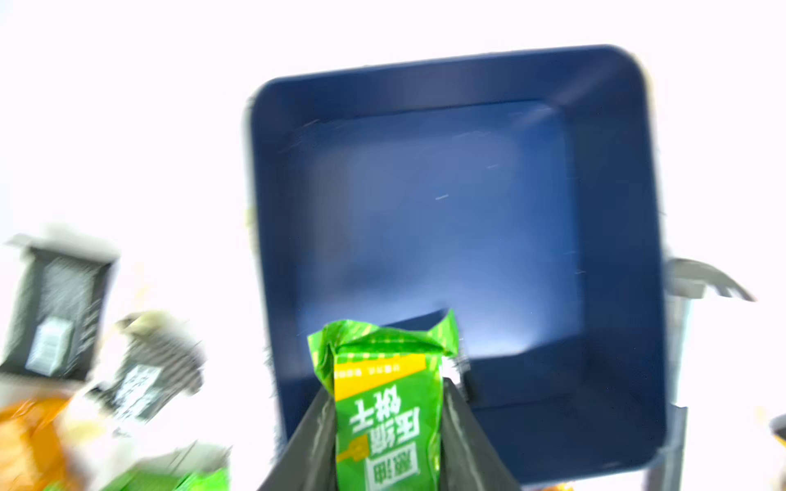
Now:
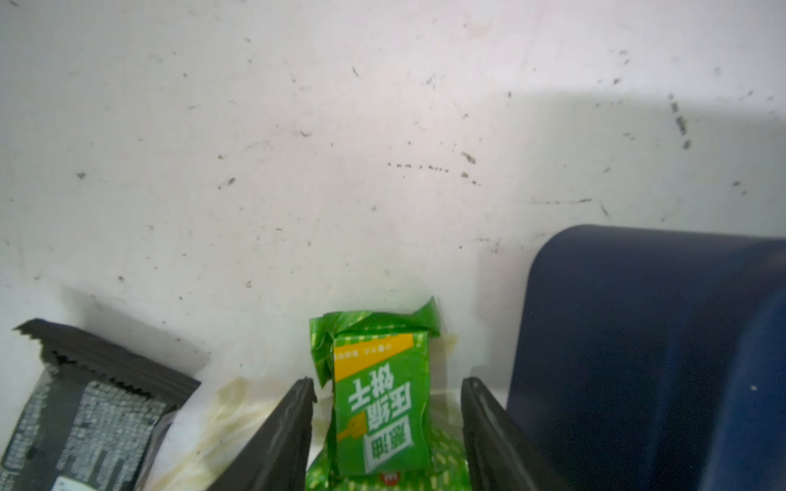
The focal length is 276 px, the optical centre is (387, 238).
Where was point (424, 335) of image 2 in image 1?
moved
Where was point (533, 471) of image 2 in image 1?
on the gripper
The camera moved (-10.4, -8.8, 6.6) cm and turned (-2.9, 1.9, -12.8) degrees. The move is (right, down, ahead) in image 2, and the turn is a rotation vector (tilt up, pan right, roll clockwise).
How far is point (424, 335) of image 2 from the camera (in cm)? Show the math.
Same point in image 1: it moved, so can't triangulate
Estimated depth ≈ 9.1 cm
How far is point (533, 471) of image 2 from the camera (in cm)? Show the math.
Same point in image 1: it moves with the camera, so can't triangulate
Estimated depth ≈ 5.9 cm
